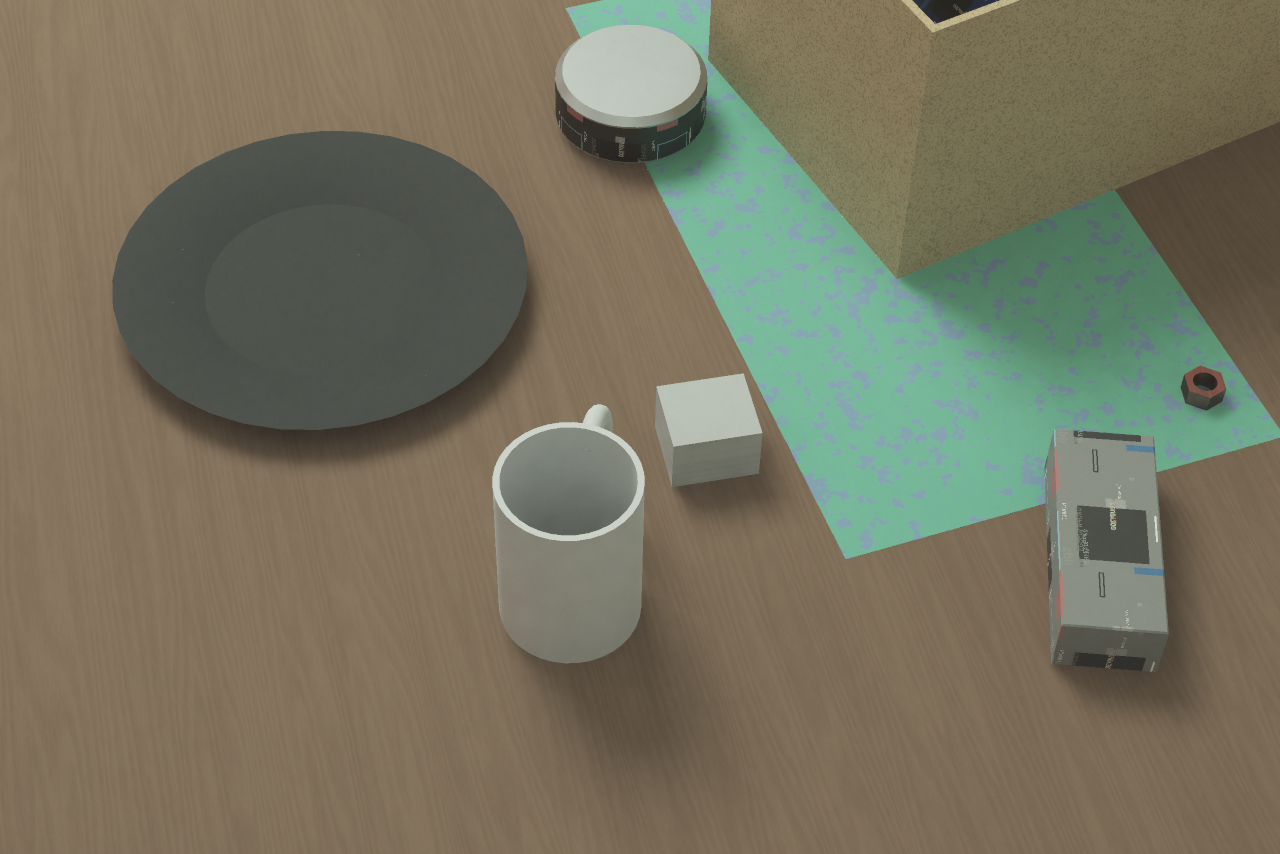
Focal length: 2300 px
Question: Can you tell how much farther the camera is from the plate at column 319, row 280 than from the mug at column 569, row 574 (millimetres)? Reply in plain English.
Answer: 202 mm behind.

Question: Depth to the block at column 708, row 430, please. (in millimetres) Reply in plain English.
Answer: Estimated at 1119 mm.

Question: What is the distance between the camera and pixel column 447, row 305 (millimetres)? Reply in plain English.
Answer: Roughly 1204 mm from the viewpoint.

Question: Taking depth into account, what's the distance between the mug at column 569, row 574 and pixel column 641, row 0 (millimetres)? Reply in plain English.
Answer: Roughly 482 mm in a straight line.

